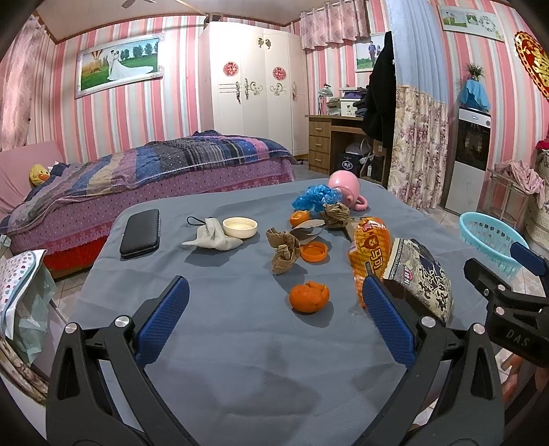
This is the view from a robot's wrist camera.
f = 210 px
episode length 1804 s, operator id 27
does the camera sit more than 56 centimeters from the surface at column 307, row 231
Answer: nope
Say which is nearer to the lens: the surface at column 296, row 384 or the grey table seen at column 205, row 343.
Answer: the surface at column 296, row 384
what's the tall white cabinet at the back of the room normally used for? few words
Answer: storing clothes
checking depth order, the surface at column 275, row 107 or the surface at column 207, row 323 nearer the camera?
Answer: the surface at column 207, row 323
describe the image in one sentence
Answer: A grey table with assorted small items, several of them orange, stands in a bedroom with striped pink walls and a bed, with black and blue robot parts visible at the front.
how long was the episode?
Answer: The episode was 1804 s long.
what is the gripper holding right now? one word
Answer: Nothing
